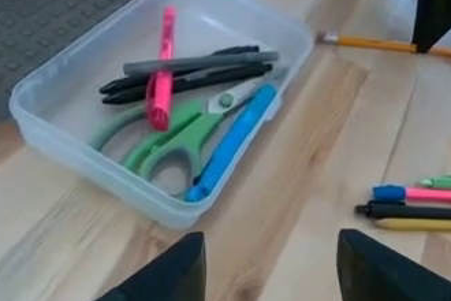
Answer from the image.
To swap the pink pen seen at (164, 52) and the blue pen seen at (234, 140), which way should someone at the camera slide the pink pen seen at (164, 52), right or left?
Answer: right
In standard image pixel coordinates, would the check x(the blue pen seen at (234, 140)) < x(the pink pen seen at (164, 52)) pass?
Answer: no
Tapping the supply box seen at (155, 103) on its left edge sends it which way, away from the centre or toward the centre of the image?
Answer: toward the centre
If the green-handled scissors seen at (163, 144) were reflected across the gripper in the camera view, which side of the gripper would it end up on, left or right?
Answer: right
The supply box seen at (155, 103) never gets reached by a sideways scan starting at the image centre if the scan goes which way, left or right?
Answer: right
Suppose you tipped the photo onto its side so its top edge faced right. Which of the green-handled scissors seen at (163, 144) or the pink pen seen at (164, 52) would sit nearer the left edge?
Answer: the green-handled scissors
